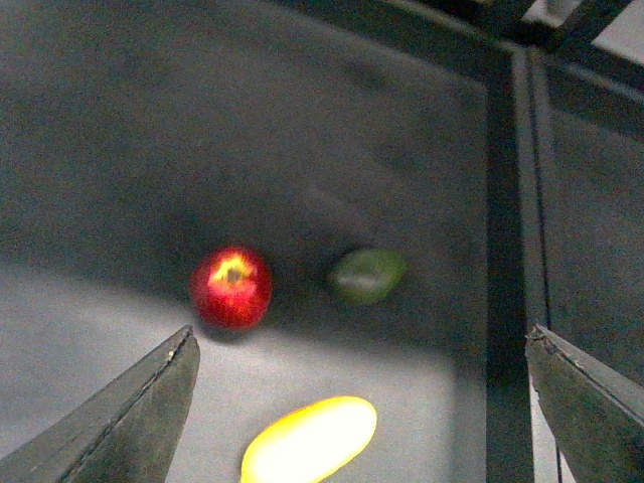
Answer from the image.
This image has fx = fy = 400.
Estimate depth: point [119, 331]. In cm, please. 36.6
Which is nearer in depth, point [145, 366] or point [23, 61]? point [145, 366]
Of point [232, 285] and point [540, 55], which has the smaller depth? point [232, 285]
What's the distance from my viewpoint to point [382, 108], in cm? 56.3
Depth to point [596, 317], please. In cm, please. 50.9
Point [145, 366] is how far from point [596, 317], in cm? 58.1
